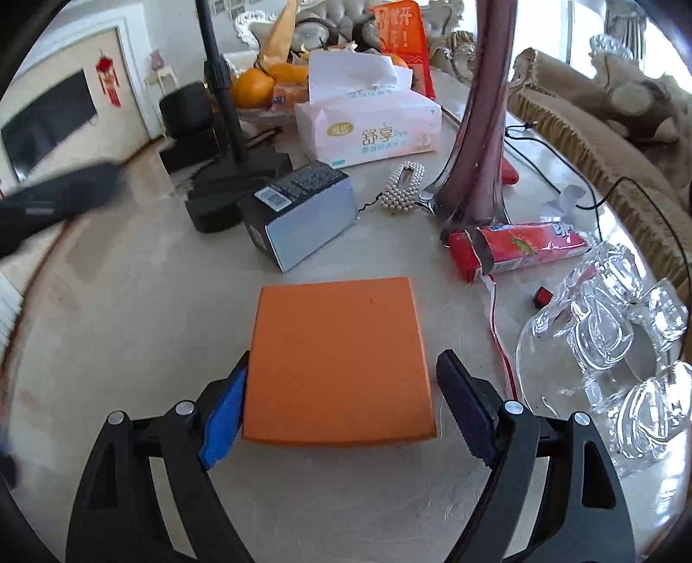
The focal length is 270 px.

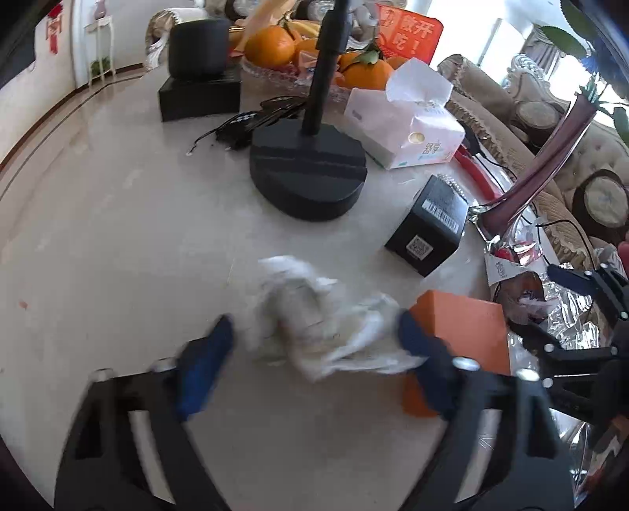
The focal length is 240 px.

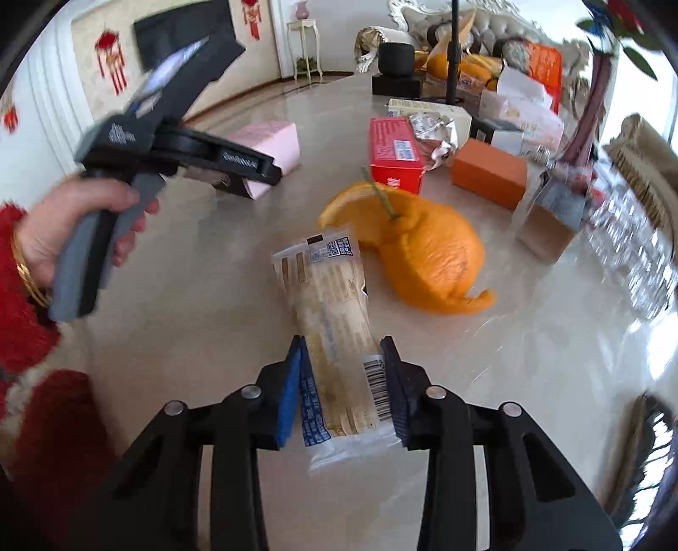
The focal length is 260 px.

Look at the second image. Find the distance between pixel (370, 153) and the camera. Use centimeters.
23.4 cm.
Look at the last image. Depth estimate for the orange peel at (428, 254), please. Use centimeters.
12.1 cm.
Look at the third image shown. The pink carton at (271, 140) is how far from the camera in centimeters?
20.1 cm.
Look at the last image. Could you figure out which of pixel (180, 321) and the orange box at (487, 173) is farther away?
The orange box at (487, 173).
